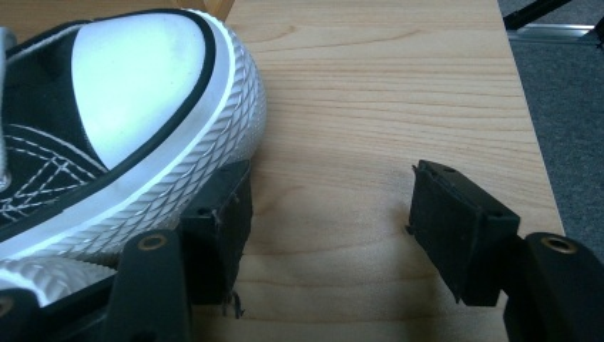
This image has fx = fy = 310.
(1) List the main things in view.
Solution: A black-and-white sneaker, part of what looks like a second one, a light wooden surface, black gripper fingers and a grey floor are in view.
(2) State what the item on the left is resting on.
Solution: The black-and-white sneaker is on a light wooden surface.
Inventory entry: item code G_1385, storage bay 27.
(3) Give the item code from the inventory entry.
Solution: The item code is G_1385.
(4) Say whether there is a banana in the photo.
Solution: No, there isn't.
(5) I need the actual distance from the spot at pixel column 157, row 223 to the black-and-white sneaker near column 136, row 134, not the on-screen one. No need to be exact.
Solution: ~27 millimeters
